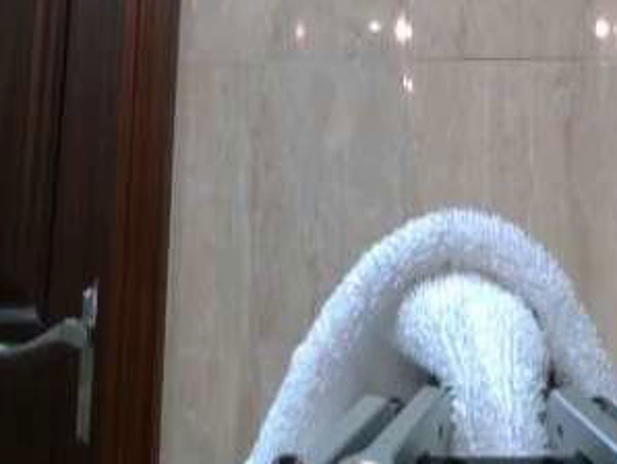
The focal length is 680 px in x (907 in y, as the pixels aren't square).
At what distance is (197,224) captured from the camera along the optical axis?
2.416 feet

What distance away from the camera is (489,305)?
0.180 metres

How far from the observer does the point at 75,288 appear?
34.21 inches

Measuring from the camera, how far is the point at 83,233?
870 millimetres

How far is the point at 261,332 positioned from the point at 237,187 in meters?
0.115

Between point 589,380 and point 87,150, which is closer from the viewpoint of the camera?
point 589,380

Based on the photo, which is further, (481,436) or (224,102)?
(224,102)

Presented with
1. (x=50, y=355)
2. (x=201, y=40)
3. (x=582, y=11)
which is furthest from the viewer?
(x=50, y=355)

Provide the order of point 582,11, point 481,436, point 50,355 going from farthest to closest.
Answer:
1. point 50,355
2. point 582,11
3. point 481,436

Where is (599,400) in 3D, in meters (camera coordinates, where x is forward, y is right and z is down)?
(0.160, 0.071, 0.032)

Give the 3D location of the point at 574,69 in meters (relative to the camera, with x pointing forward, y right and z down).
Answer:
(0.659, 0.274, -0.127)

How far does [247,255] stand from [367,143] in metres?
0.149

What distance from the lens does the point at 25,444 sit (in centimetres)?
86.8

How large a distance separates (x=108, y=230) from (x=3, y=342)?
0.725 ft

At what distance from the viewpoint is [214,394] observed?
719 millimetres

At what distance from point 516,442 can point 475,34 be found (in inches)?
22.63

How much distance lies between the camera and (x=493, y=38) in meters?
0.681

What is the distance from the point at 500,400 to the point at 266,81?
594 millimetres

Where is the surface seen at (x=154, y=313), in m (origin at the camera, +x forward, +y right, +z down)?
(0.725, -0.148, 0.058)

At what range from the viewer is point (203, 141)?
0.742 m

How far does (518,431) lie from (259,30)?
62.0cm

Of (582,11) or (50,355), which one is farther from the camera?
(50,355)

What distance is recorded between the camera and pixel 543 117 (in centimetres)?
66.3
